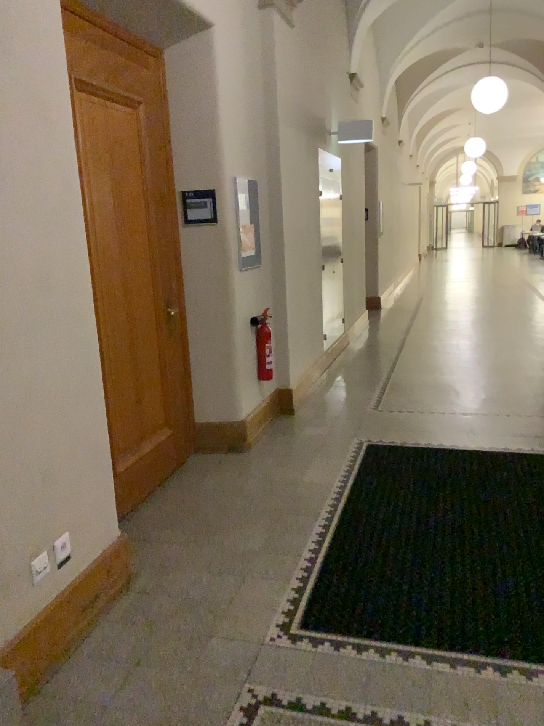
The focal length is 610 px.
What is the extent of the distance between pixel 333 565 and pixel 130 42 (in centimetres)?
291

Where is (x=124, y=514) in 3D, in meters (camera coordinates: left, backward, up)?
(0.78, -3.22, -0.80)

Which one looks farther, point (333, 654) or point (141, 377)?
point (141, 377)

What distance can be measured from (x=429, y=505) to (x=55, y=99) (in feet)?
8.37

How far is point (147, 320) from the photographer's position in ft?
11.5

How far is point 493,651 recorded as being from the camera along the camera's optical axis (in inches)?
83.4

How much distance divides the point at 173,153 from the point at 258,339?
1.53 meters

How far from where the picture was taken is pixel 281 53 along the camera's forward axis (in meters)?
4.64

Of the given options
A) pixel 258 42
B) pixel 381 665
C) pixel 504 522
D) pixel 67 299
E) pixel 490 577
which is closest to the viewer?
pixel 381 665

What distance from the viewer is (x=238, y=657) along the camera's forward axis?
7.04 ft

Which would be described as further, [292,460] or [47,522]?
[292,460]

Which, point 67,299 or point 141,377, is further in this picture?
point 141,377

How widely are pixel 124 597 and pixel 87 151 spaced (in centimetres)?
201

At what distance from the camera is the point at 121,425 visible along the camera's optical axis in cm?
323

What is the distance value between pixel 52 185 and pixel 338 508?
210 centimetres

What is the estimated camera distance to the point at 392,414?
471cm

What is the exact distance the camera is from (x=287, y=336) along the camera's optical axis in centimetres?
494

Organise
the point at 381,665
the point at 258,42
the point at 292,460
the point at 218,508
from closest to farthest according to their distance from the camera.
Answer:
the point at 381,665 → the point at 218,508 → the point at 292,460 → the point at 258,42

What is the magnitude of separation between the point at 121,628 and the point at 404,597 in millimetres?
1118

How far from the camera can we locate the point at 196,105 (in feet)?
12.0

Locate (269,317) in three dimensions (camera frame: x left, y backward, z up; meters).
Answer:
(0.01, -4.71, 0.36)

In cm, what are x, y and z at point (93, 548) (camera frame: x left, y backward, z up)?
(72, -244, -74)

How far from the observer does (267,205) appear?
14.8 ft
